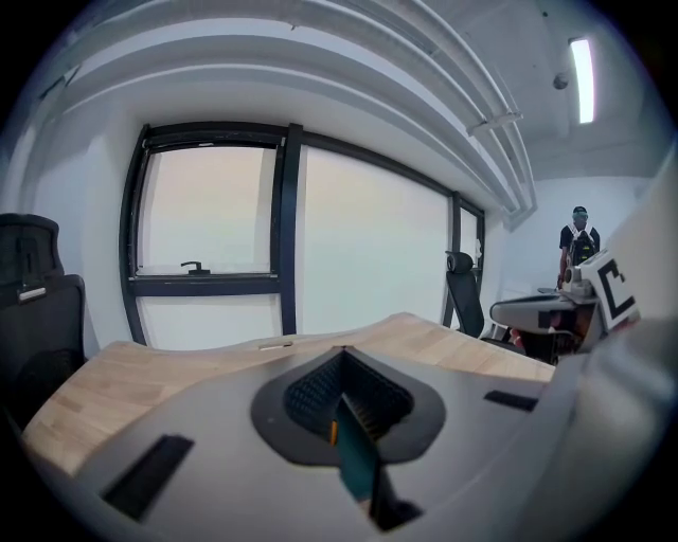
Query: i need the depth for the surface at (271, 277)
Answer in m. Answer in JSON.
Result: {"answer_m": 0.749}
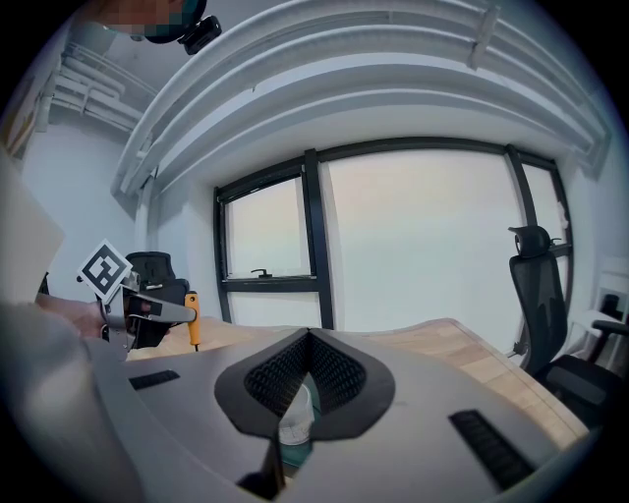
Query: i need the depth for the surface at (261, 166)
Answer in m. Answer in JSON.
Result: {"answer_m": 0.953}
